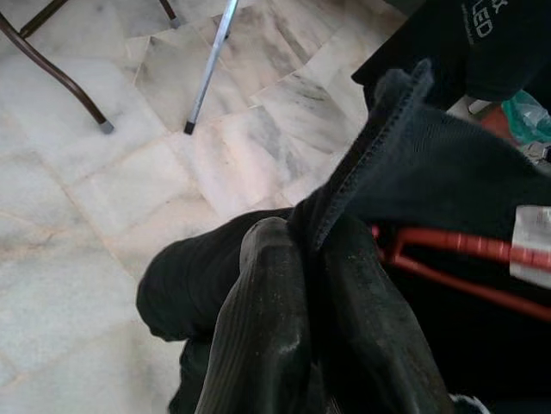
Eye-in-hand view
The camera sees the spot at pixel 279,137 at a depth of 41.3 in.
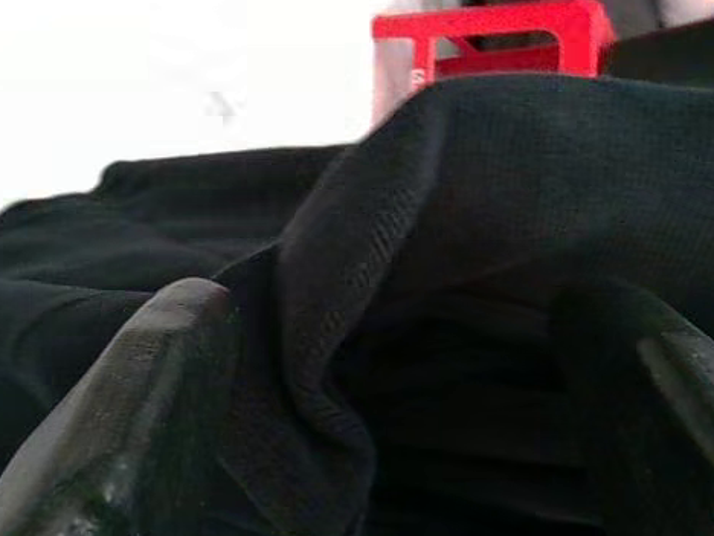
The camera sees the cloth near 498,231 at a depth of 4.1 in.
